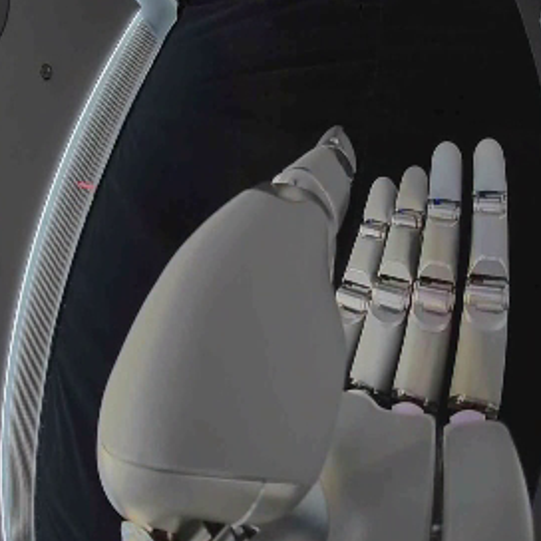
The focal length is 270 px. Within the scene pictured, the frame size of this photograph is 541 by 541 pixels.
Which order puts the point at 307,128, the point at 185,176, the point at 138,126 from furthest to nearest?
the point at 138,126 > the point at 185,176 > the point at 307,128

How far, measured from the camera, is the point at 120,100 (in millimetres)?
1223

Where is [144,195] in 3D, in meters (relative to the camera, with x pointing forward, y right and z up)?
(0.989, -0.501, 0.224)

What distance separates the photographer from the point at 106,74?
1.15m

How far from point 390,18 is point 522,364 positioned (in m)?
0.88

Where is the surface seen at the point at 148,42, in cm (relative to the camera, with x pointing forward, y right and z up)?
(128.1, -75.3, 105.0)

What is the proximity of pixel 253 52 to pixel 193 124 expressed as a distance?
325 millimetres

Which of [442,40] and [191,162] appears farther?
[191,162]

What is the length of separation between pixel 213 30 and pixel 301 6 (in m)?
0.48

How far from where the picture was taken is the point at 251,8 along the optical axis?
1.00m

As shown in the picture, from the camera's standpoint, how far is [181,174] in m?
0.92

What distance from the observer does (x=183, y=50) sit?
1.17 metres

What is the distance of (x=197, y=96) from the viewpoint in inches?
39.22

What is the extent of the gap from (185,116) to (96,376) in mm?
891

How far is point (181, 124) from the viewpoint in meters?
0.99

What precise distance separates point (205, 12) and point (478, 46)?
134.7 cm

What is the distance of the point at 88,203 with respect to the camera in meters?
1.18

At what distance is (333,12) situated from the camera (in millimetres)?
778

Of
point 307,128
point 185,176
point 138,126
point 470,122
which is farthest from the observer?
point 138,126

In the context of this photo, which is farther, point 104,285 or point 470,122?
point 104,285

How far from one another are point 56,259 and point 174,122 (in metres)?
0.79

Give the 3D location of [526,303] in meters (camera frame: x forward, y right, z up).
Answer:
(0.384, 0.498, -0.070)

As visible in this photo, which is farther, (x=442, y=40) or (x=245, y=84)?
(x=245, y=84)
